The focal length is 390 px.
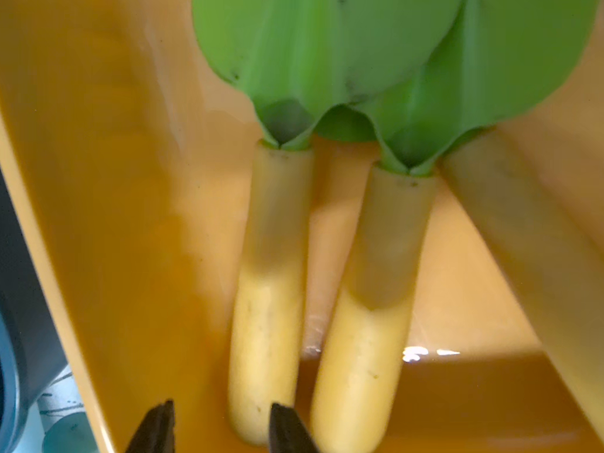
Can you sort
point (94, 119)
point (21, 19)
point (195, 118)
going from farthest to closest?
point (195, 118) > point (94, 119) > point (21, 19)

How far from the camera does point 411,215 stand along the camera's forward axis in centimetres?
10.8

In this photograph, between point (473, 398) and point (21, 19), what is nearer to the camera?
point (21, 19)

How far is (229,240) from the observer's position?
0.146 m

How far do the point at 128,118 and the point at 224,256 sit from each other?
5.8 cm

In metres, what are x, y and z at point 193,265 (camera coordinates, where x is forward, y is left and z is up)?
(0.145, 0.042, -0.013)

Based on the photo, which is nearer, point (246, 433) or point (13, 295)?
point (13, 295)

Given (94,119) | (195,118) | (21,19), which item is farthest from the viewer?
(195,118)

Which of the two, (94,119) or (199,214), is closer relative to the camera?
(94,119)

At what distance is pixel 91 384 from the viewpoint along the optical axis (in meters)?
0.095

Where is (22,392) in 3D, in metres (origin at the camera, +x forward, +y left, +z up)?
(0.101, 0.079, -0.044)

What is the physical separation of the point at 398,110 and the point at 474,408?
102 millimetres

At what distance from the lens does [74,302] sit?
9.3cm

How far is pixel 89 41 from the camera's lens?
0.355 feet

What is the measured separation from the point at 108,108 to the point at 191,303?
0.070 metres

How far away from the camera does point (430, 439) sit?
0.508ft

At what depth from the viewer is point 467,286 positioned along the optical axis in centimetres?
14.0

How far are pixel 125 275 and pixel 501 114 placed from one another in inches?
4.23

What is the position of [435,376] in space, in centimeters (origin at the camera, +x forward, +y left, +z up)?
(15.0, -4.4, -4.7)

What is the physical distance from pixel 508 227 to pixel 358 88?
0.050 metres

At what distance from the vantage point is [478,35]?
97 millimetres

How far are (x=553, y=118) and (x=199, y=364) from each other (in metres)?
0.131

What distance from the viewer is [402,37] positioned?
9.5cm
